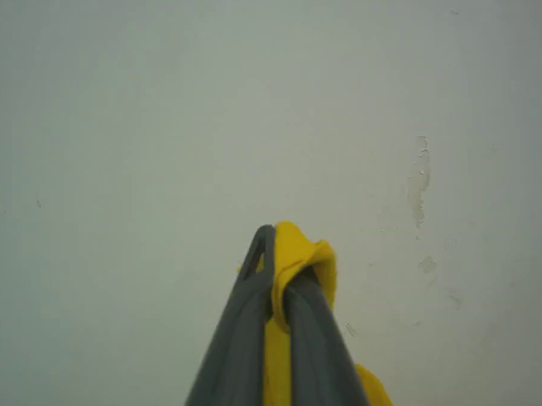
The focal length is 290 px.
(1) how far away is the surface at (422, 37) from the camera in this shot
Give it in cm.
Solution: 28.3 cm.
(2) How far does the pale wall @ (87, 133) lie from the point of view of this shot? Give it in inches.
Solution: Its depth is about 11.3 in.
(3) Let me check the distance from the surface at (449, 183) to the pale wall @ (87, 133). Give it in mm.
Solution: Straight line: 359 mm.
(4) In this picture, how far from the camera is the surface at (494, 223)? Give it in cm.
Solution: It's 28.9 cm away.
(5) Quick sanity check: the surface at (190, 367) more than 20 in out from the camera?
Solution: Nope.
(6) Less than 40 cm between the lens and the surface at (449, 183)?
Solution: Yep.
